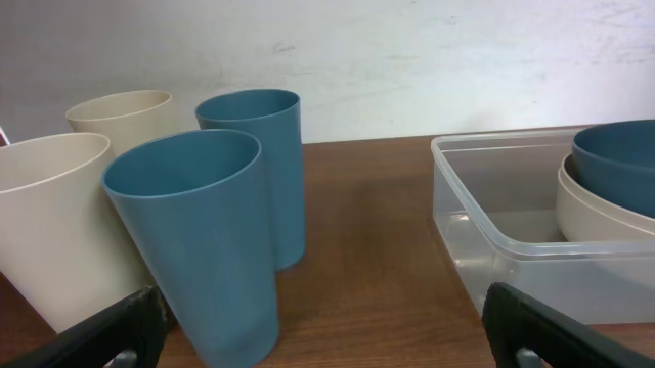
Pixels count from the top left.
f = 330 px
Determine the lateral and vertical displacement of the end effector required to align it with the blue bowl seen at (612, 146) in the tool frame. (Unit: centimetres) Go 30.8 cm right and 4.7 cm down.
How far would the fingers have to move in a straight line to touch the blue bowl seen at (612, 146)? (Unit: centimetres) Something like 41.1 cm.
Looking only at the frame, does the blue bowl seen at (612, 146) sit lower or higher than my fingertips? In the frame, the blue bowl seen at (612, 146) appears higher than the fingertips.
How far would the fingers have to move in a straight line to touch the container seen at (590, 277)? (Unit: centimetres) Something like 23.1 cm.
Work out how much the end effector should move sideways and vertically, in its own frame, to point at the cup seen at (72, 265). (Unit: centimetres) Move the gripper 17.6 cm left and 7.8 cm down.
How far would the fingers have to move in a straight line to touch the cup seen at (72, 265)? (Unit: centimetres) Something like 22.1 cm.
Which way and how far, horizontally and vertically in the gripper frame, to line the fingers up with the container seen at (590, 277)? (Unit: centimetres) Go 18.4 cm right and 8.8 cm down.
